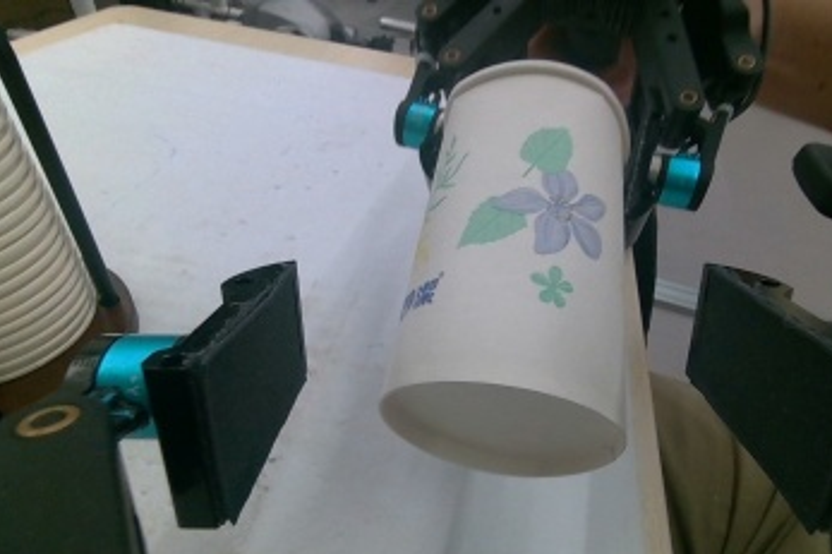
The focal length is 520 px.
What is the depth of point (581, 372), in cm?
9.8
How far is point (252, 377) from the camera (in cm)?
8.2
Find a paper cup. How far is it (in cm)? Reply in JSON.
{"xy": [504, 384], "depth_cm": 9.4}
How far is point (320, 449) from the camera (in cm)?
20.5
